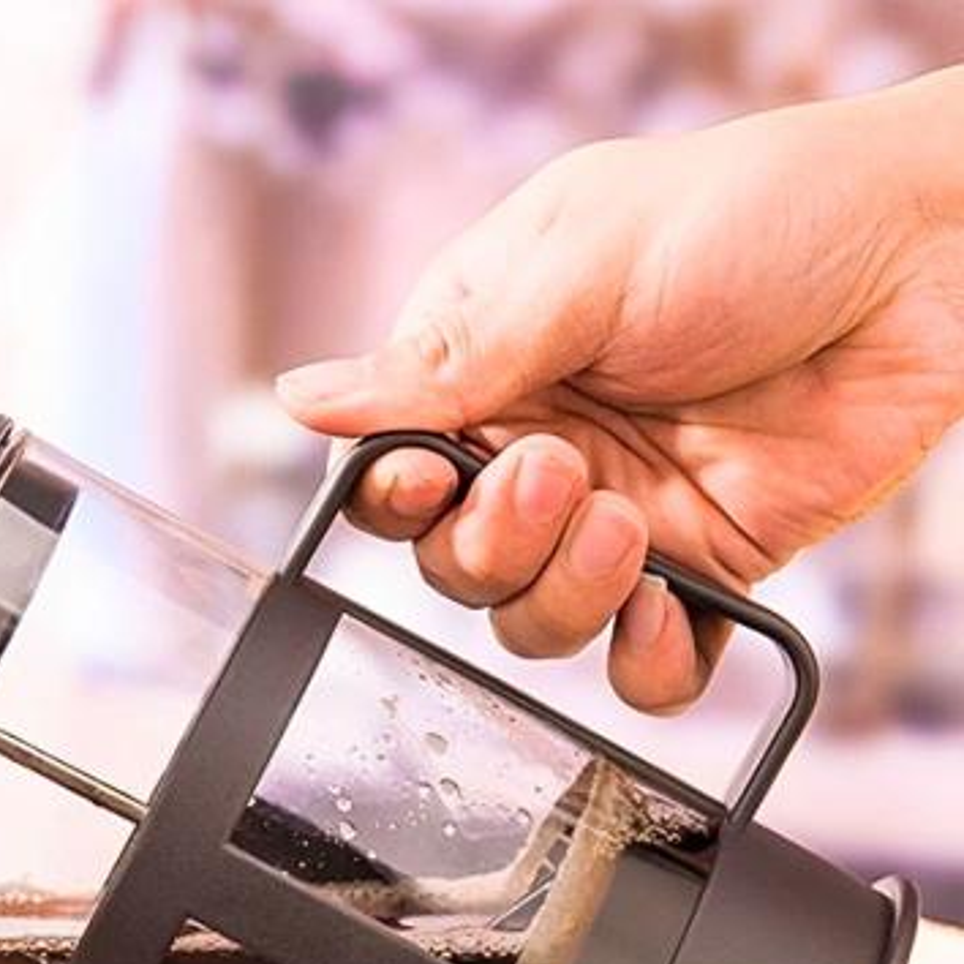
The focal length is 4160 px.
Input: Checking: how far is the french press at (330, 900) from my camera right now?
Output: 72.6 cm
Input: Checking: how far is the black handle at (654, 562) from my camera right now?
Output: 78.6 cm
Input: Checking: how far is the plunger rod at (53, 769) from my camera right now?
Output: 74.0 cm
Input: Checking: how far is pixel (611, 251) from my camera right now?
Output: 90.7 cm
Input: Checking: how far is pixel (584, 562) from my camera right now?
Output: 85.6 cm
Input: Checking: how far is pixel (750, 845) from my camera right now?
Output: 75.9 cm
